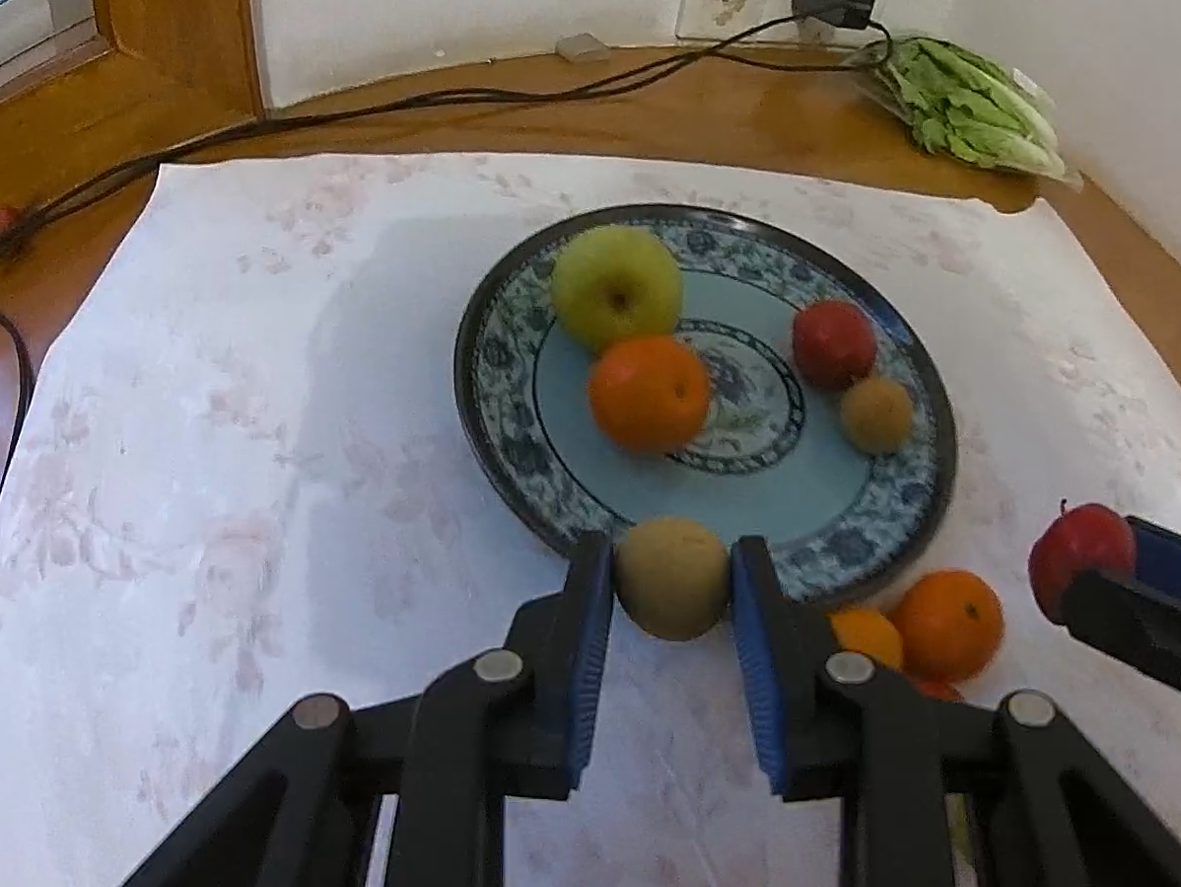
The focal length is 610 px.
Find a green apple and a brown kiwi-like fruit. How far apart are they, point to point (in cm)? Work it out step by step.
Green apple: pixel (617, 285), depth ≈ 18.2 cm
Brown kiwi-like fruit: pixel (671, 578), depth ≈ 11.2 cm
Difference in the image plane ≈ 7.0 cm
Depth difference = 18.2 - 11.2 = 7.0 cm
Distance = √(difference in the image plane² + depth difference²) = √(7.0² + 7.0²) = 9.9 cm
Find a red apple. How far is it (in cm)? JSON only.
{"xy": [834, 344], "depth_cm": 20.4}
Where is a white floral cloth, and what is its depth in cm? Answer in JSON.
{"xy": [198, 512], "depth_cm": 14.3}
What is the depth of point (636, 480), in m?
0.182
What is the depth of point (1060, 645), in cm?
17.6
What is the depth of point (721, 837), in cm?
12.4
